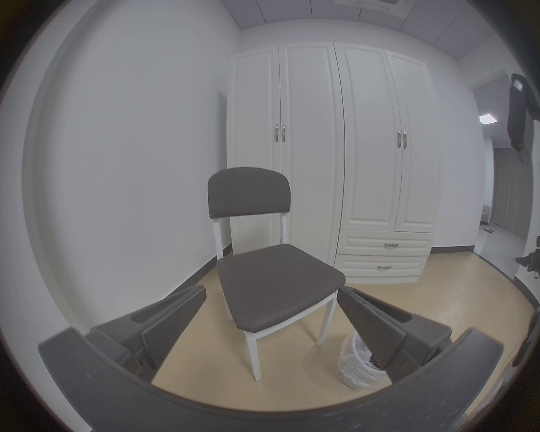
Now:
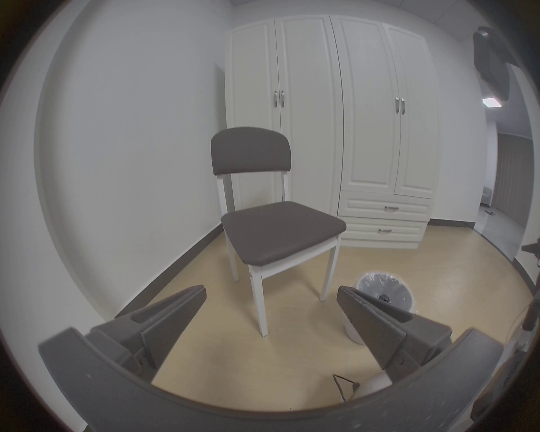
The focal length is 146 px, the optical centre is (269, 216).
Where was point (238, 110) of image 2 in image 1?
[239, 143]
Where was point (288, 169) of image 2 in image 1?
[288, 210]
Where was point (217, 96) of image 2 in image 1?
[219, 125]
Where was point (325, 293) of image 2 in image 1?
[322, 337]
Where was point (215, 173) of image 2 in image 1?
[211, 216]
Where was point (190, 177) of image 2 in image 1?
[187, 208]
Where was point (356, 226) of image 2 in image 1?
[355, 263]
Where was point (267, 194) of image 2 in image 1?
[265, 230]
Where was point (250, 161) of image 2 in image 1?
[248, 204]
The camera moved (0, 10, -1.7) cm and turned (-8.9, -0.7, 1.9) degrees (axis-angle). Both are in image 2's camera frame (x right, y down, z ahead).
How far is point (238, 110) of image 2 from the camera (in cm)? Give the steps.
In image 1: (239, 143)
Lens distortion: too large to triangulate
Depth: about 86.8 cm
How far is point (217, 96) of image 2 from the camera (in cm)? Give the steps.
In image 1: (219, 125)
Lens distortion: too large to triangulate
Depth: about 106.7 cm
